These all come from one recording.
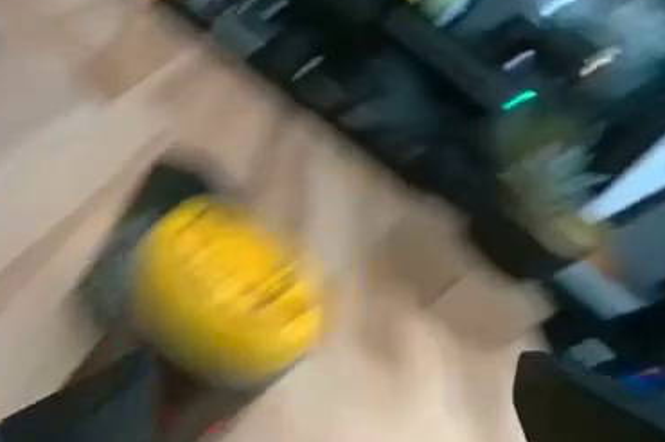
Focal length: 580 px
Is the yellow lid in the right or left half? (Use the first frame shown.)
Left
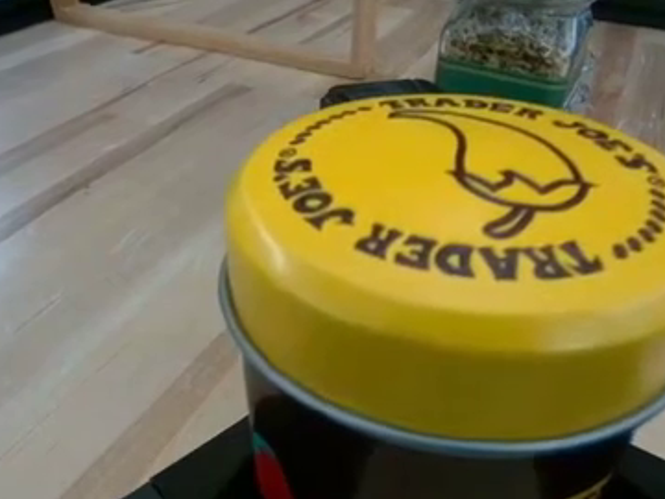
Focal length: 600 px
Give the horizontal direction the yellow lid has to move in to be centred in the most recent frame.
Left
